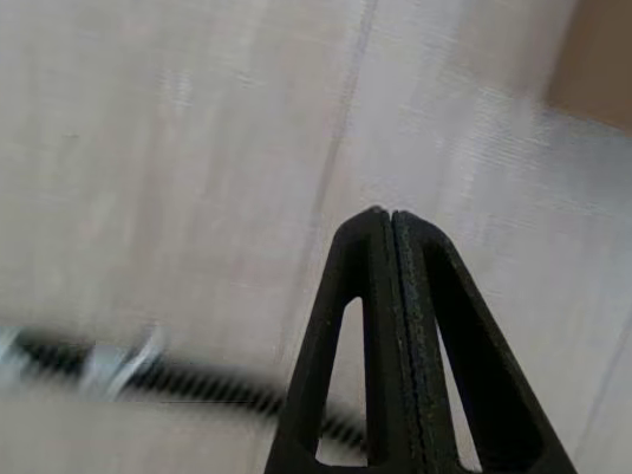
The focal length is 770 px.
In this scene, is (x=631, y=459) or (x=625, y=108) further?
(x=631, y=459)

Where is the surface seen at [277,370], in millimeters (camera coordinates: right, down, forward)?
(-22, 76, 434)

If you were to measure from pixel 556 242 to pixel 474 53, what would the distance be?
11.8 centimetres

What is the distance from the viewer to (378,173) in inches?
16.17

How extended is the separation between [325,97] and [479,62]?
0.08m

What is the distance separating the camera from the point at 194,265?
0.41 meters

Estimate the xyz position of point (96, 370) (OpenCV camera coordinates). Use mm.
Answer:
(-119, 72, 413)

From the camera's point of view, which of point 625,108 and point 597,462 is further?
point 597,462

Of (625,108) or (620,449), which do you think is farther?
(620,449)

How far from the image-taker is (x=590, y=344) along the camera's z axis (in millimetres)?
456

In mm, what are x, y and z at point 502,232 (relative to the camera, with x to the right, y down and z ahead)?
(104, -2, 429)

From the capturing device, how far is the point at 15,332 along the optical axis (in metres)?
0.41

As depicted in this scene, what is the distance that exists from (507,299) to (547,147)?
0.09 meters

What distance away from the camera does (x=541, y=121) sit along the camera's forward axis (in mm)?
416

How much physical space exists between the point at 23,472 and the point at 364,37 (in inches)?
11.89

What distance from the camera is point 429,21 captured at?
394 millimetres

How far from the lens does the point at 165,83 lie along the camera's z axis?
0.38m

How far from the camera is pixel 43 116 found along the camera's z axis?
1.246ft

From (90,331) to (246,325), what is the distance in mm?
83

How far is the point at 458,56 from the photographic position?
40.1cm

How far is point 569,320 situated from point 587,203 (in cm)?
7.0
